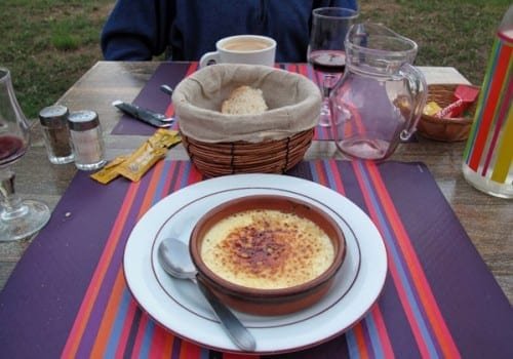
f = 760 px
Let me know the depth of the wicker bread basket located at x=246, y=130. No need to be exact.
82 centimeters

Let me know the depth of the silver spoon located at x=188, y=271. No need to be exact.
71 centimeters

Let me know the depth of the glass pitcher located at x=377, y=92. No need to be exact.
96 centimeters

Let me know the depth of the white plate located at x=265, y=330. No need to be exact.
66 centimeters

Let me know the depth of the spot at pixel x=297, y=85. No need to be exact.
92 centimeters

